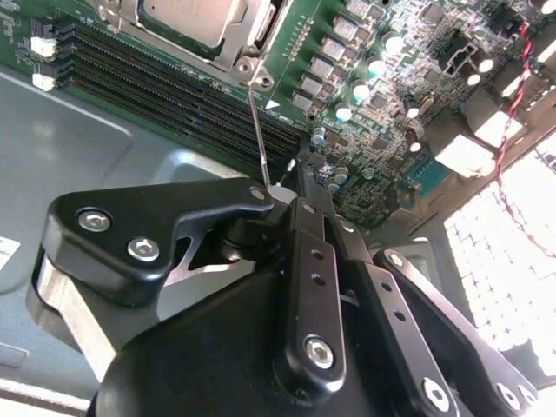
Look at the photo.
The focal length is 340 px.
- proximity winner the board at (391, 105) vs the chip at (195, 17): the chip
